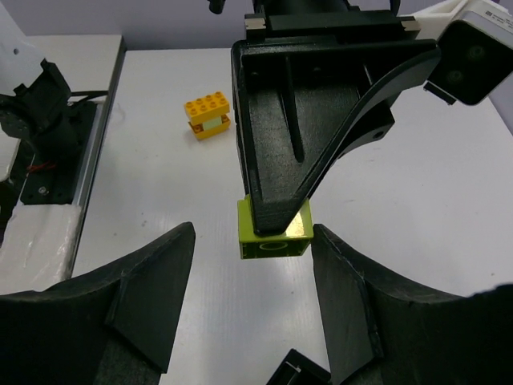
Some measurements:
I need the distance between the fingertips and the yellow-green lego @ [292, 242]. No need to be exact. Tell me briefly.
2 centimetres.
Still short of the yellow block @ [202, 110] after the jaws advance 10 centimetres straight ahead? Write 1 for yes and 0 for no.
1
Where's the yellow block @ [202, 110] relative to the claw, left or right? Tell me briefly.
My answer: left.
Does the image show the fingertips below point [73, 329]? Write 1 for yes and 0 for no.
0.
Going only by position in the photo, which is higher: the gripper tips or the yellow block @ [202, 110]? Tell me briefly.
The yellow block @ [202, 110] is higher in the photo.
